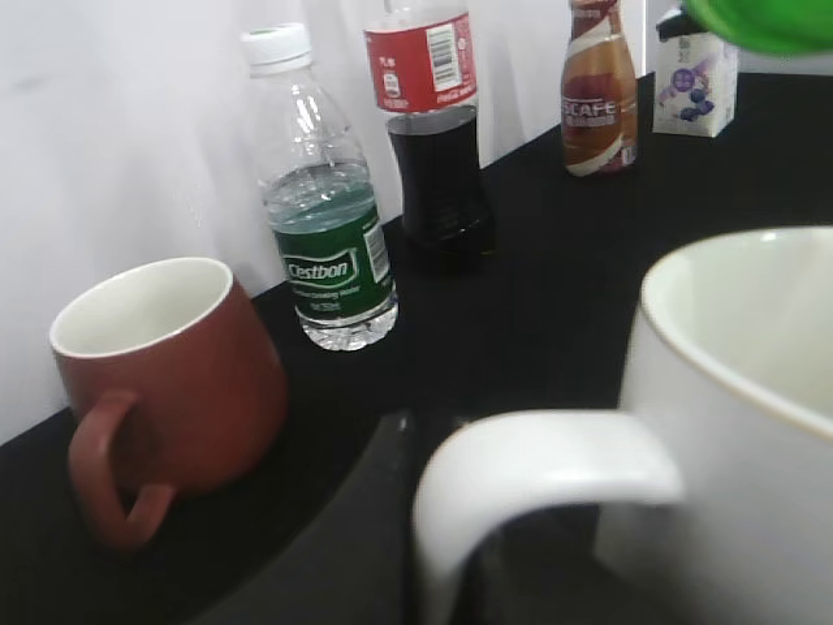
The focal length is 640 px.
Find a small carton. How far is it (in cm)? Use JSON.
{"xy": [693, 113], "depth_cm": 52.7}
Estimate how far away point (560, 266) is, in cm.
38.4
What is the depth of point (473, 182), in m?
0.379
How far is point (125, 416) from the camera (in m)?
0.241
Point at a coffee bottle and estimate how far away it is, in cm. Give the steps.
Pixel: (600, 78)
Edges: (561, 87), (635, 87)
Apparent span = 635 - 561 = 74 px
True span ~ 5.2 cm
Depth = focal length * true span / apparent span = 640 * 5.2 / 74 = 45.0 cm
